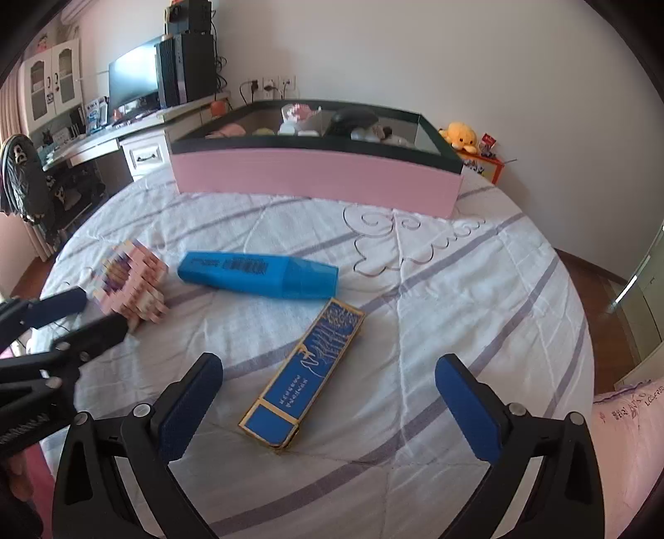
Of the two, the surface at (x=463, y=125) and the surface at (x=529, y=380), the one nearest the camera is the surface at (x=529, y=380).
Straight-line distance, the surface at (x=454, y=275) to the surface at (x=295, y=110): 260 millimetres.
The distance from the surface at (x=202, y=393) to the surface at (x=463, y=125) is 1276 millimetres.
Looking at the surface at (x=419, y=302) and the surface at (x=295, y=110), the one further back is the surface at (x=295, y=110).
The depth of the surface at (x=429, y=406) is 103 millimetres.
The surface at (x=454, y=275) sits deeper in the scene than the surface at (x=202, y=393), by 75 millimetres.
